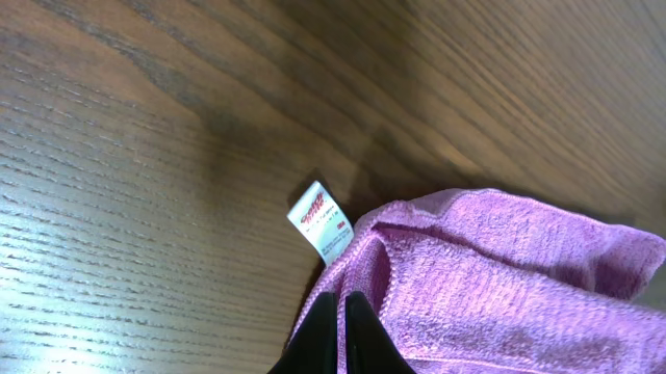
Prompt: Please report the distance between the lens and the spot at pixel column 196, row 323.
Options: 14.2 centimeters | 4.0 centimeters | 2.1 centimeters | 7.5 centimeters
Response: 14.2 centimeters

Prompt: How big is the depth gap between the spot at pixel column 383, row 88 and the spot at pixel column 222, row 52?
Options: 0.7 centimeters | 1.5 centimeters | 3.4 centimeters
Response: 3.4 centimeters

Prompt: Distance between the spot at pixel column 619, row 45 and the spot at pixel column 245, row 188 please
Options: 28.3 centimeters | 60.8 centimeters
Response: 28.3 centimeters

